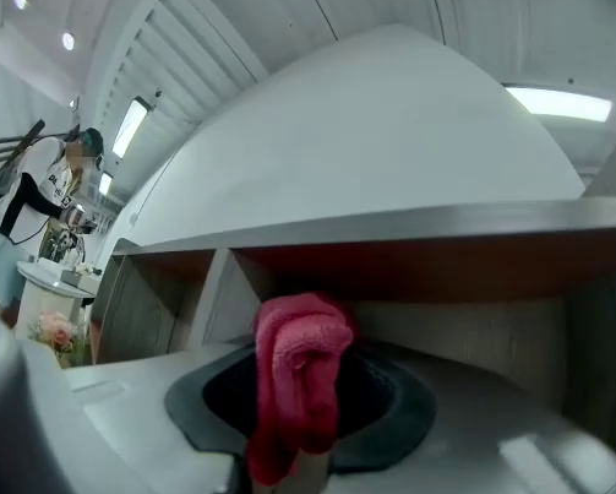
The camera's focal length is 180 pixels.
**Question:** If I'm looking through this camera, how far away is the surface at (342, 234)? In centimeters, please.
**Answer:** 6.9 cm

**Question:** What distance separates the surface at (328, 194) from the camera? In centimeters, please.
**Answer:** 26.6 cm

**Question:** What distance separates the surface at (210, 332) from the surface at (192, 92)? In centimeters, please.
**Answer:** 224.7 cm

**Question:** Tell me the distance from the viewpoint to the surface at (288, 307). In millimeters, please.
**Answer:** 89 mm

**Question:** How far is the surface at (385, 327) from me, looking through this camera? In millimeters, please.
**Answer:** 158 mm

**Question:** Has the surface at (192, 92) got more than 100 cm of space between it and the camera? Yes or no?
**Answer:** Yes

